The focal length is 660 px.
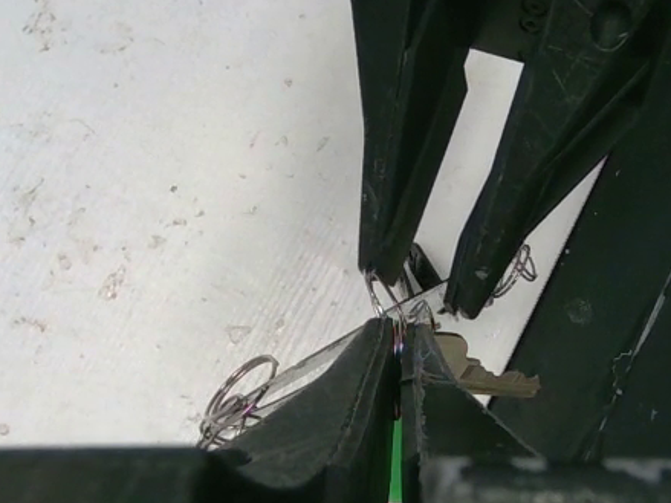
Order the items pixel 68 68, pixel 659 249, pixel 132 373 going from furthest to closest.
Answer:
pixel 68 68 → pixel 132 373 → pixel 659 249

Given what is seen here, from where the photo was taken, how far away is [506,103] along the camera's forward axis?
0.40 metres

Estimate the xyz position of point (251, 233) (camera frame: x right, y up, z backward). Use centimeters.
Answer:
(-4.8, 1.1, -40.1)

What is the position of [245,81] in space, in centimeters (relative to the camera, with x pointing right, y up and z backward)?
(-5.4, 10.4, -41.7)

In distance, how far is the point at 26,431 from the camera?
39.9 centimetres

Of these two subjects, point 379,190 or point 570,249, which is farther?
point 570,249

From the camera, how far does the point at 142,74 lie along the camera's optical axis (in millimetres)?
425

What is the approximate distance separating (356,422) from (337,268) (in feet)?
0.99

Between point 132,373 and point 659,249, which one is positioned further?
point 132,373

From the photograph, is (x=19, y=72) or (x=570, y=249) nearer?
(x=570, y=249)

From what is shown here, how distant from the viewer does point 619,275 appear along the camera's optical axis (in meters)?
0.37

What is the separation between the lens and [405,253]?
0.18 meters

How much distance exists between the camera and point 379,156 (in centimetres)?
15.9

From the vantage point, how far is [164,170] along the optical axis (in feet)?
1.36

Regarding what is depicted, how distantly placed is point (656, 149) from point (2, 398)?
41.0 cm

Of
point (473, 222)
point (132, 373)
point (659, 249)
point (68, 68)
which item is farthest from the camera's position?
point (68, 68)

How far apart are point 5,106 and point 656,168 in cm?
39.8

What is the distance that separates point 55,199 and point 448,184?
9.25 inches

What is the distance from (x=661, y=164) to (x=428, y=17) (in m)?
0.29

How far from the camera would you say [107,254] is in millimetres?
410

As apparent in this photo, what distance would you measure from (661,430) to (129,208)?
33.6cm

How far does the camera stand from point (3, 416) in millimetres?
402

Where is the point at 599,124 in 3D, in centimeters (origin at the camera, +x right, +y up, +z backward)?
(7.0, 3.4, -16.7)
